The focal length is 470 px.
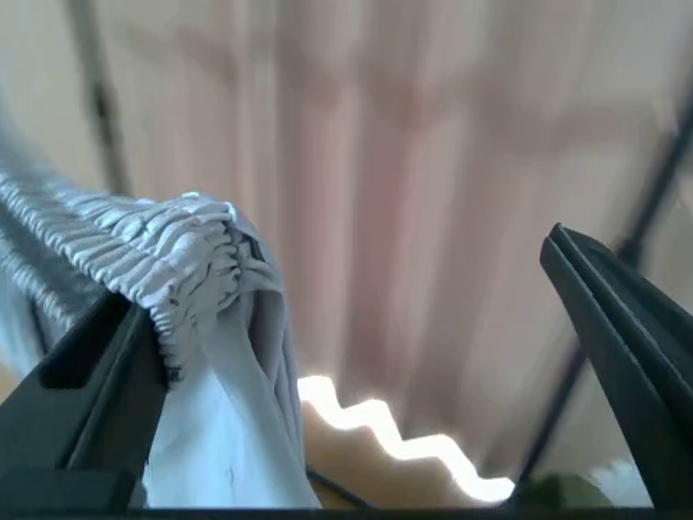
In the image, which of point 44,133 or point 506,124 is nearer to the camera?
point 506,124

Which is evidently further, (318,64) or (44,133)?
(44,133)

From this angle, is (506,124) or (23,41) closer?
(506,124)

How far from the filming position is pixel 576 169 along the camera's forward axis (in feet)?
2.209

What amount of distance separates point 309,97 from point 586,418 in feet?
2.204

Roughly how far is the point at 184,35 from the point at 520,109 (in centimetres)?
54.9

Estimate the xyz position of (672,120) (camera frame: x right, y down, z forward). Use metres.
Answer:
(0.421, -0.180, 0.602)

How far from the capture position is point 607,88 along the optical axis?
0.602 m

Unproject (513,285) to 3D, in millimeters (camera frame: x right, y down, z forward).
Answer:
(292, 45, 818)

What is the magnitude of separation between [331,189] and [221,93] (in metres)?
0.260

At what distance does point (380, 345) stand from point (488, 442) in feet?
1.063

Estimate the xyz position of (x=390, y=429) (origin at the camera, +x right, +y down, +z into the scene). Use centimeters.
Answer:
(10.4, 39.5, 108.3)

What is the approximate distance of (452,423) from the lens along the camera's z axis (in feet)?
3.485

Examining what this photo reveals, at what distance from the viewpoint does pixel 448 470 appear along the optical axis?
100.3cm

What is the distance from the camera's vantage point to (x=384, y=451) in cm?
104.0

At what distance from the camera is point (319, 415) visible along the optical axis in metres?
1.109

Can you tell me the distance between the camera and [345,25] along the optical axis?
68.4 centimetres

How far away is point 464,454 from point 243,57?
92.1 centimetres

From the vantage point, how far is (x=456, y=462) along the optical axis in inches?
40.11

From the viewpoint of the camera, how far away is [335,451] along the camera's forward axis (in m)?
1.037

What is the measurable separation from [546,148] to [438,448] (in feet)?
2.286
